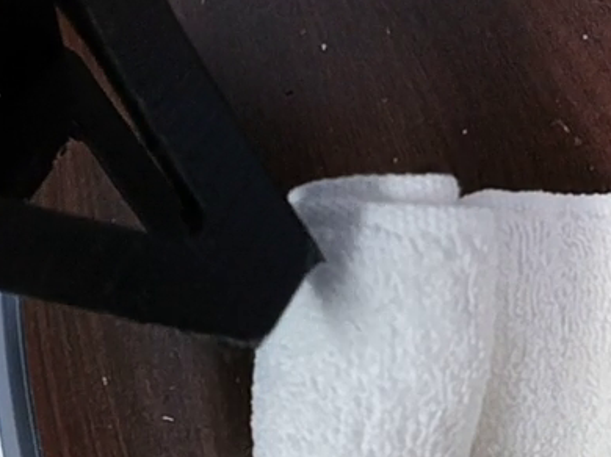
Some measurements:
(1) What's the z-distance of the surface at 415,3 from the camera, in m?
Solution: roughly 0.130 m
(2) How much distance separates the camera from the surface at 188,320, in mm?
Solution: roughly 60 mm
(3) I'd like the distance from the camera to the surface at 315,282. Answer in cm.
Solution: roughly 7.5 cm
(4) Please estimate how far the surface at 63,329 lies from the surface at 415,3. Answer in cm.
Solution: roughly 16.5 cm
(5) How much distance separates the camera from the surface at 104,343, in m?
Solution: roughly 0.171 m
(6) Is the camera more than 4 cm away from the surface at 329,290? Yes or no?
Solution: yes
